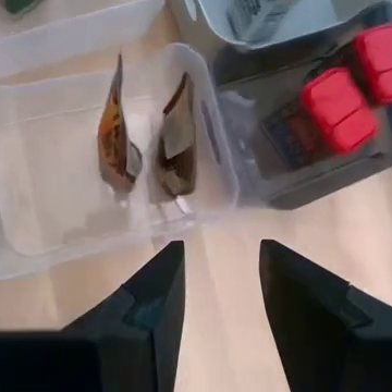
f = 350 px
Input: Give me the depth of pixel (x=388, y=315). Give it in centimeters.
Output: ~6 cm
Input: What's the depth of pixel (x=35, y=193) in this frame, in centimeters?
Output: ~32 cm
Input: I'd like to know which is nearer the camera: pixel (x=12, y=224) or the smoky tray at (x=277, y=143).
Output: pixel (x=12, y=224)
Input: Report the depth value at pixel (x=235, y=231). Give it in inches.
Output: ~14 in
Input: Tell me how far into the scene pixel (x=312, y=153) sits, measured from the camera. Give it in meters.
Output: ~0.33 m
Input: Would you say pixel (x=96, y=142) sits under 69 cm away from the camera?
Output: yes
